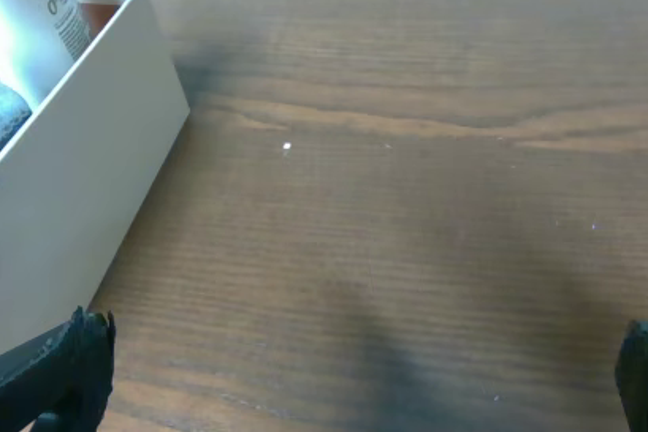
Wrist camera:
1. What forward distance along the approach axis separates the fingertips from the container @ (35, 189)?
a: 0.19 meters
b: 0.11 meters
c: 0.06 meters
b
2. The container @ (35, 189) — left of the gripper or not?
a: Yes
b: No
a
